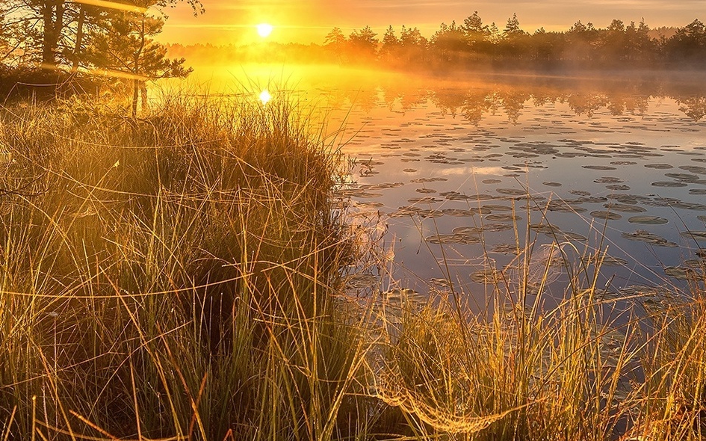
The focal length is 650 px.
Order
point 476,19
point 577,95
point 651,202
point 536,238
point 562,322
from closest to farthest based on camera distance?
point 562,322
point 536,238
point 651,202
point 577,95
point 476,19

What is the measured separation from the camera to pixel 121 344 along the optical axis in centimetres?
302

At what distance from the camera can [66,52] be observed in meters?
23.8

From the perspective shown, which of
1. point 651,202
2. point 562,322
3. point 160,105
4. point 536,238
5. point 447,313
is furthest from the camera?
point 160,105

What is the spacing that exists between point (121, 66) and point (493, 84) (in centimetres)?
2457

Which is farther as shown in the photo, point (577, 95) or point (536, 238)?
point (577, 95)

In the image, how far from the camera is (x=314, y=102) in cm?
1030

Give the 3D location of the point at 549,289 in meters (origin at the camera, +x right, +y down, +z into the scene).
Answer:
(1.45, 0.49, 4.89)

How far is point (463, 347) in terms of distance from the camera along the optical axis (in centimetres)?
281

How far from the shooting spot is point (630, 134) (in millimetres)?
12867

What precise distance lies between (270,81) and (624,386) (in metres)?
6.36

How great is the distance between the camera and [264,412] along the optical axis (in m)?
2.55

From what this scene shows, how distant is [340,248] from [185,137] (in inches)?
99.7

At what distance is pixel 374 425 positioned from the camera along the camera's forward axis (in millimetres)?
2897

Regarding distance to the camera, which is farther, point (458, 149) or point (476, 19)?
point (476, 19)

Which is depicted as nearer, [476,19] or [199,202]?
[199,202]

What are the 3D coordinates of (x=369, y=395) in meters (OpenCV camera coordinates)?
(0.06, 0.62, 2.43)

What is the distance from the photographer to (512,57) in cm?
4732

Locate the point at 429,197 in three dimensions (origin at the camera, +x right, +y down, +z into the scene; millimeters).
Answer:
(883, -290, 7561)

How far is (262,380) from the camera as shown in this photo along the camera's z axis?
2.79m

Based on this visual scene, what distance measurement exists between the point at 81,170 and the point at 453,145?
701 cm

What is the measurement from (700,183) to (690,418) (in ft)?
22.6

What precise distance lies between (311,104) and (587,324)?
21.8ft
